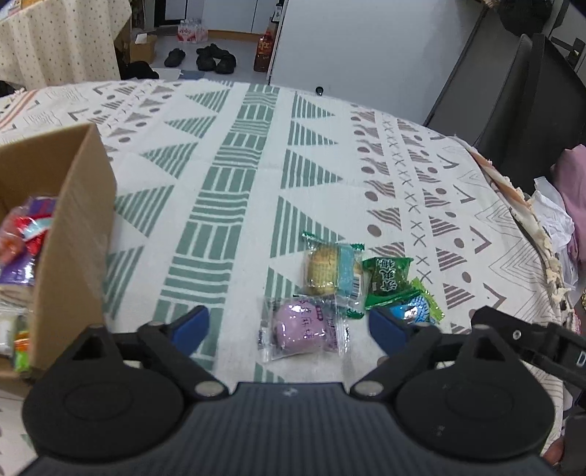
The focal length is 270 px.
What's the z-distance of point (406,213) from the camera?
30.9 centimetres

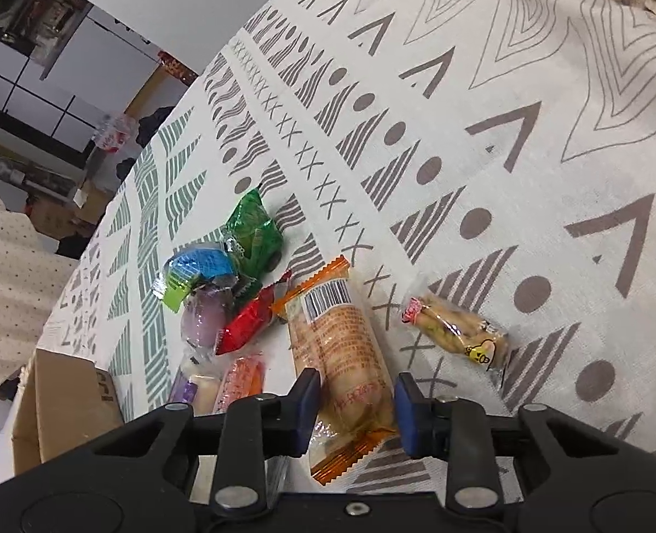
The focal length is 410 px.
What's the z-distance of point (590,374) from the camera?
13.4 centimetres

